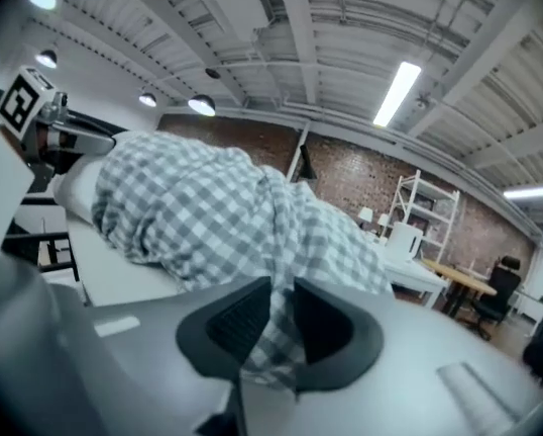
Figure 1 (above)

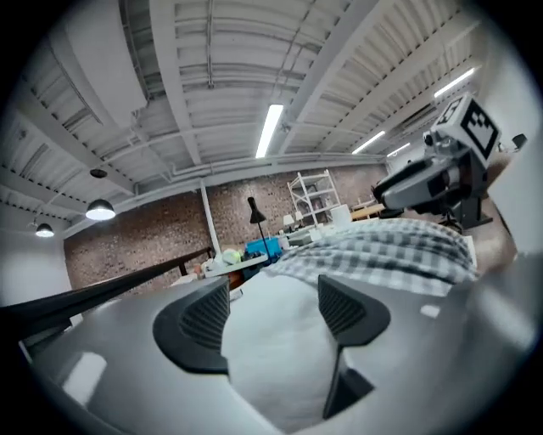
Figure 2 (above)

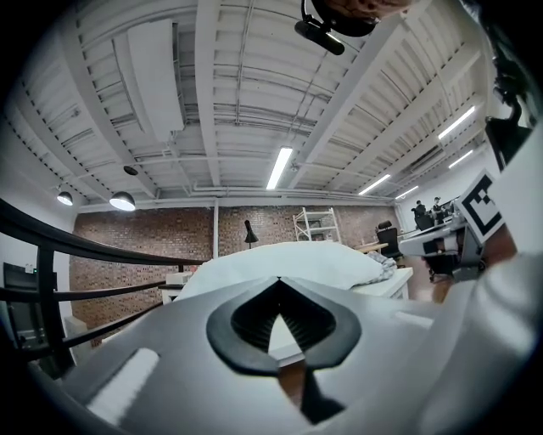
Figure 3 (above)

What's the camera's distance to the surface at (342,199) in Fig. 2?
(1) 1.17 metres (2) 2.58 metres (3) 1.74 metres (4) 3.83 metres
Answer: 4
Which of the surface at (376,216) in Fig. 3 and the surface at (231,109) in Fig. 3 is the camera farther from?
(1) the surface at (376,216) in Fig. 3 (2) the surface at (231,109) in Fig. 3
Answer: 1
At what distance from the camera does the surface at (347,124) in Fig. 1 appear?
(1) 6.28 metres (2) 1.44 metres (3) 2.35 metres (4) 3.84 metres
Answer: 3
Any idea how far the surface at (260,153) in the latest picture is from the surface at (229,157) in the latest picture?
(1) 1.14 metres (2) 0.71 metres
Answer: 2
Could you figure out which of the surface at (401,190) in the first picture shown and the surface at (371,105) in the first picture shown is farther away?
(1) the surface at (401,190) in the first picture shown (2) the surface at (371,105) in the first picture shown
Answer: 1
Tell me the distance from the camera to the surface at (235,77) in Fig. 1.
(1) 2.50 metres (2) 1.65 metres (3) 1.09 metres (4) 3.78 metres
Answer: 1
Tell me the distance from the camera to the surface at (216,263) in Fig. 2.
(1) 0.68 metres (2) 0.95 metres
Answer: 1
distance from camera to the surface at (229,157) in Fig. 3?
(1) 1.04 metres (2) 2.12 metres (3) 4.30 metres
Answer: 2
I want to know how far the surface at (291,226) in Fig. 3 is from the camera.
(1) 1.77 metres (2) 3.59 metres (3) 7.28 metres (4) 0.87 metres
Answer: 2
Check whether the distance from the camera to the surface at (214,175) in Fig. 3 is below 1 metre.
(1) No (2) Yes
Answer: 1
